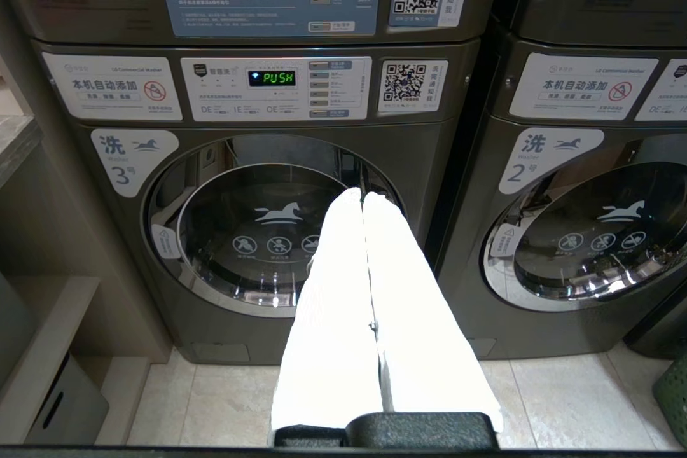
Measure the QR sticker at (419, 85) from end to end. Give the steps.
Actual size ≈ 9.9 cm
Opposite edges: (381, 85), (443, 85)
Apparent size = 443 − 381 = 62 px
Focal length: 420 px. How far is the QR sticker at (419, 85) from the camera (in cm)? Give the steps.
Distance from the camera = focal length × actual size ÷ apparent size = 420 × 9.9 ÷ 62 = 67.1 cm
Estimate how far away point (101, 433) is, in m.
1.129
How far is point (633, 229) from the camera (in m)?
0.936
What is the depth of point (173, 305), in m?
1.086
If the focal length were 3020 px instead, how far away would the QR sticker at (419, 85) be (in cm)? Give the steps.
Distance from the camera = focal length × actual size ÷ apparent size = 3020 × 9.9 ÷ 62 = 482.2 cm
